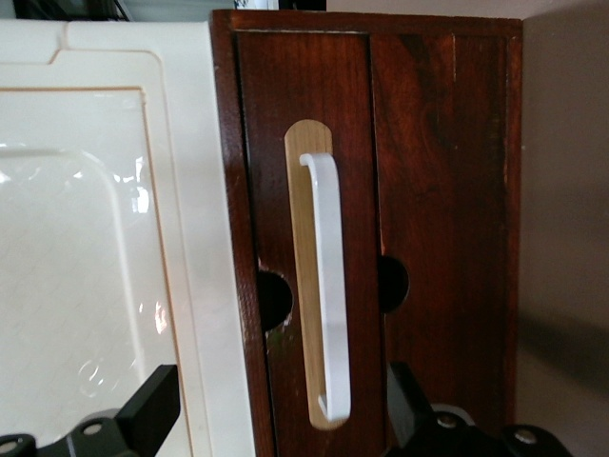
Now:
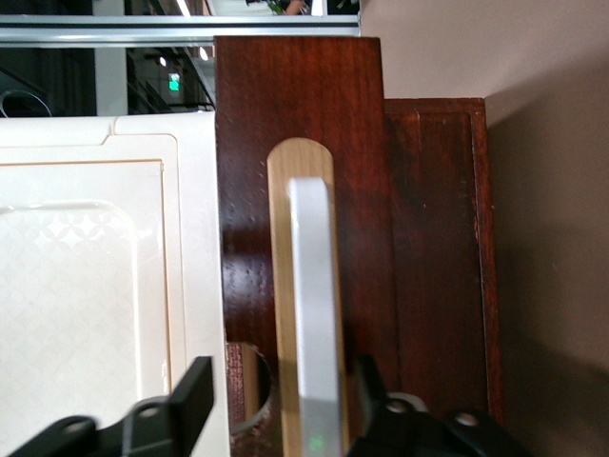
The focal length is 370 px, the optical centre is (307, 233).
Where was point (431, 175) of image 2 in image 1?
[464, 112]
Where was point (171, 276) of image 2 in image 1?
[168, 239]
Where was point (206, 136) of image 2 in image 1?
[199, 56]
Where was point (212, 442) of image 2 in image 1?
[230, 417]
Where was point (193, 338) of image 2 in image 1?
[201, 309]
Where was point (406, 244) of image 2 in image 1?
[436, 190]
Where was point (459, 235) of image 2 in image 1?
[488, 179]
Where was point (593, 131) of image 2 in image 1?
out of view
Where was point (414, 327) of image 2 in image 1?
[440, 278]
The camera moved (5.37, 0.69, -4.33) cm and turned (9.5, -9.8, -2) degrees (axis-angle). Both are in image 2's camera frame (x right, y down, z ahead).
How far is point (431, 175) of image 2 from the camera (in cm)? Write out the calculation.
Match in image 1: (464, 112)
Lens distortion: small
Without the rotation = (464, 112) rotated by (-9.5, 9.8, 2) degrees = (540, 176)
Shift in x = 540 − 431 = 109 px
Pixels from centre = 540 − 307 = 233 px
Depth = (focal length × move right − pixels from centre × move ahead) / shift = (370 × 5.37 − 233 × (-4.33)) / 109 = (1986.9 − (-1008.89)) / 109 = 2995.79 / 109 = 27.5 cm
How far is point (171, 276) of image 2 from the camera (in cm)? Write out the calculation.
Match in image 1: (168, 239)
Lens distortion: small
Without the rotation = (168, 239) rotated by (-9.5, 9.8, 2) degrees = (234, 296)
Shift in x = 234 − 171 = 63 px
Pixels from centre = 234 − 307 = -73 px
Depth = (focal length × move right − pixels from centre × move ahead) / shift = (370 × 5.37 − (-73) × (-4.33)) / 63 = (1986.9 − 316.09) / 63 = 1670.81 / 63 = 26.5 cm
